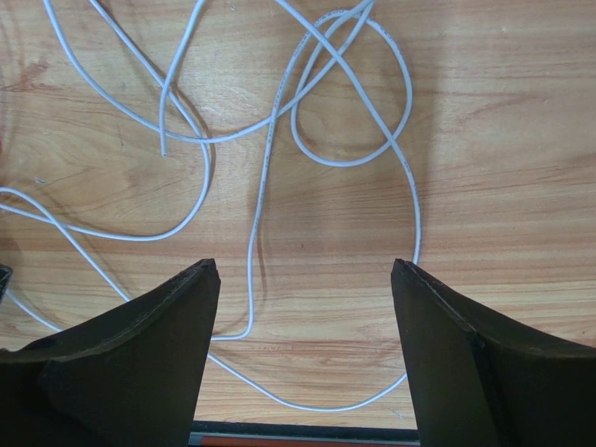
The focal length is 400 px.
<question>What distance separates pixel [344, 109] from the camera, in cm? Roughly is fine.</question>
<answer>Roughly 15 cm from the viewpoint.</answer>
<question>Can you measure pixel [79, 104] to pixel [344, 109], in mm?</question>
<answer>Approximately 105 mm.</answer>
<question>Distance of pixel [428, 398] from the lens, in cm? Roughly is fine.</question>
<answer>The depth is 10 cm.</answer>
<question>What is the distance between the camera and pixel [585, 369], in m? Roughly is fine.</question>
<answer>0.04 m.</answer>
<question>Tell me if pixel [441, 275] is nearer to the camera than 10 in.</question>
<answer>yes</answer>
